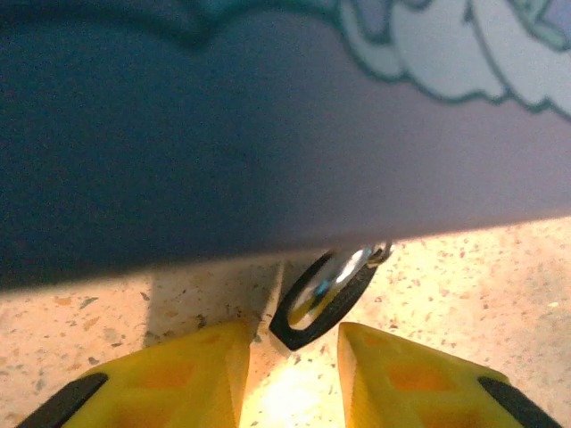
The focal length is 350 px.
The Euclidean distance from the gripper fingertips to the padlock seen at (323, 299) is 0.02 metres.
